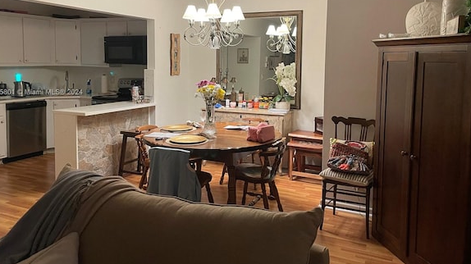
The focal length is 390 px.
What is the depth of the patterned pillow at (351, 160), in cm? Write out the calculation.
Opposite edges: (328, 160), (370, 170)
Physical size ≈ 39.7 cm
Apparent size = √((370 - 328)² + (170 - 160)²) = 43 px
Depth = focal length × physical size / apparent size = 390 × 39.7 / 43 = 360.1 cm
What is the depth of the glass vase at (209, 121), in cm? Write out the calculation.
Opposite edges: (212, 99), (208, 138)
Physical size ≈ 40.2 cm
Apparent size = √((212 - 208)² + (138 - 99)²) = 39 px
Depth = focal length × physical size / apparent size = 390 × 40.2 / 39 = 402.0 cm
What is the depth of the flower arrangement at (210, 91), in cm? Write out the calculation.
Opposite edges: (196, 88), (225, 95)
Physical size ≈ 30.1 cm
Apparent size = √((225 - 196)² + (95 - 88)²) = 30 px
Depth = focal length × physical size / apparent size = 390 × 30.1 / 30 = 391.3 cm
